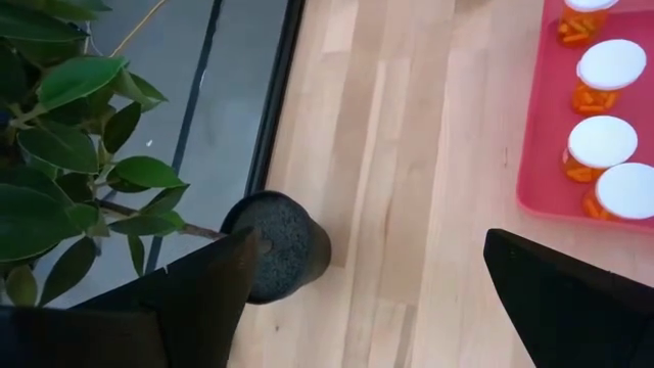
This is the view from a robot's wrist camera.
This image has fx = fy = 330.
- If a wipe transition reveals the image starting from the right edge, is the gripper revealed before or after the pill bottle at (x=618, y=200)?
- after
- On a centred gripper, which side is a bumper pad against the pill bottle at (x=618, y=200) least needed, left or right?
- left
